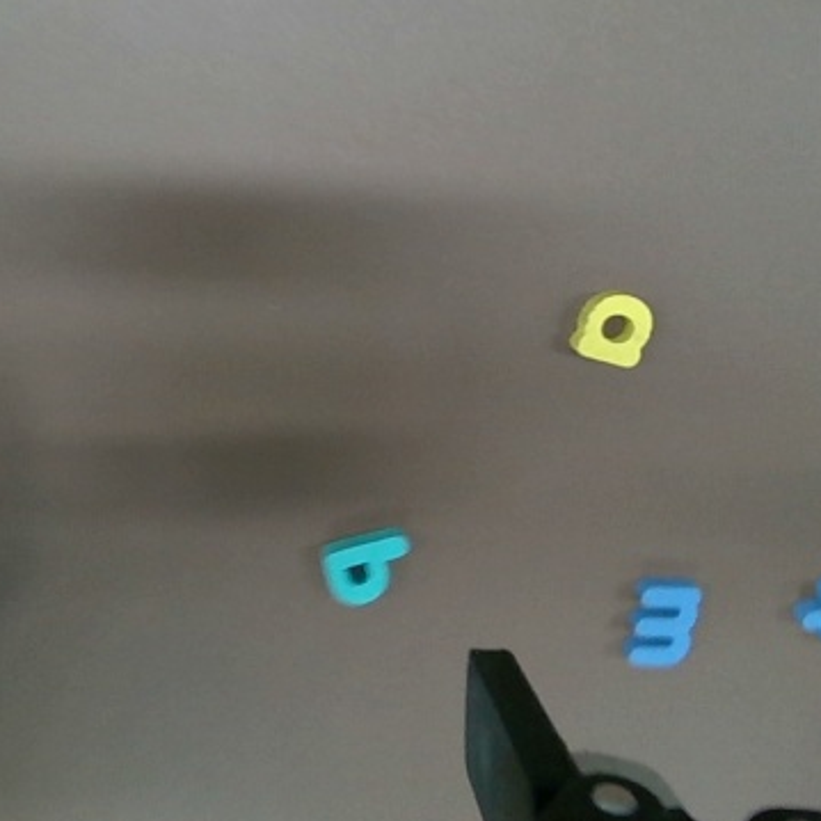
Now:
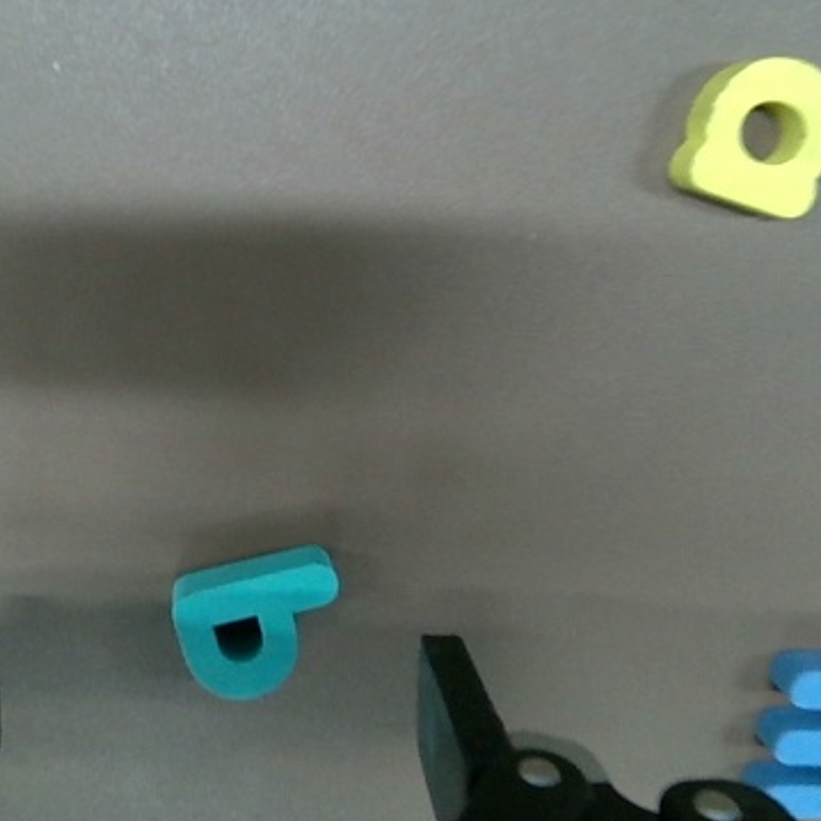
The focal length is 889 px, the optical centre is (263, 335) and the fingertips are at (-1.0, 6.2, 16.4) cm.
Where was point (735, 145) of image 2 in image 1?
[599, 334]
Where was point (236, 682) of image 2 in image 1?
[356, 595]
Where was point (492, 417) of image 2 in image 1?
[485, 462]
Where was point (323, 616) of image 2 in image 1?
[401, 560]
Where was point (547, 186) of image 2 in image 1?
[511, 350]
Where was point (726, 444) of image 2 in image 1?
[605, 474]
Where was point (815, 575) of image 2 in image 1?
[655, 538]
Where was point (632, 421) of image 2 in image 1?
[556, 464]
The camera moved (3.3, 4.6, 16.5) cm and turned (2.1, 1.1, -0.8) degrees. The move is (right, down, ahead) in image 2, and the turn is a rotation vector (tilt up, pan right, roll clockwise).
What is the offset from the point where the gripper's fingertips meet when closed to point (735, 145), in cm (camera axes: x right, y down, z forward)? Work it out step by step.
Same point in image 1: (599, 334)
Lens distortion: small
Corrected for the turn = (599, 334) rotated by (-2.1, -1.1, 0.8) degrees = (580, 371)
Shift in y = 371 - 145 = 226 px
Pixels from centre = 371 - 335 = 36 px
Depth = (focal length * move down - pixels from centre * move ahead) / shift = (889 * 4.6 - 36 * 16.5) / 226 = (4089.4 - 594) / 226 = 3495.4 / 226 = 15.5 cm
Right of the camera = (x - centre x) * depth / focal length = (735 - 263) * 15.5 / 889 = 8.2 cm
Down from the camera = (y - centre y) * depth / focal length = (145 - 335) * 15.5 / 889 = -3.3 cm
From the fingertips = (right, down, depth) - fingertips = (8.2, -3.3, 15.5) - (-1.0, 6.2, 16.4) = (9.2, -9.5, -0.9) cm
Between the fingers? no
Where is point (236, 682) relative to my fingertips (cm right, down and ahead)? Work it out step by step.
Same point in image 1: (356, 595)
Lens distortion: small
Corrected for the turn = (356, 595) rotated by (-2.1, -1.1, 0.8) degrees = (336, 631)
Shift in x = 336 - 236 = 100 px
Pixels from centre = 336 - 263 = 73 px
Depth = (focal length * move right - pixels from centre * move ahead) / shift = (889 * 3.3 - 73 * 16.5) / 100 = (2933.7 - 1204.5) / 100 = 1729.2 / 100 = 17.3 cm
Right of the camera = (x - centre x) * depth / focal length = (236 - 263) * 17.3 / 889 = -0.5 cm
Down from the camera = (y - centre y) * depth / focal length = (682 - 335) * 17.3 / 889 = 6.8 cm
From the fingertips = (right, down, depth) - fingertips = (-0.5, 6.8, 17.3) - (-1.0, 6.2, 16.4) = (0.5, 0.6, 0.9) cm
Between the fingers? maybe
